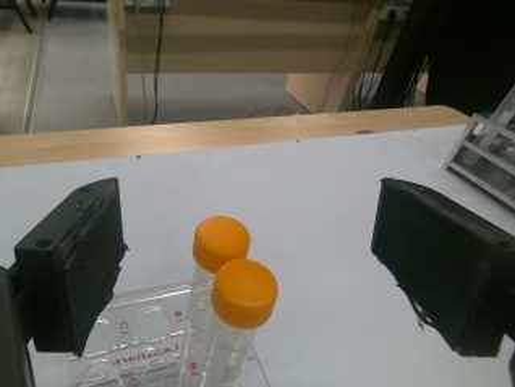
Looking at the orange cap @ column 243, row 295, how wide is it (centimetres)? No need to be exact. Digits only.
2
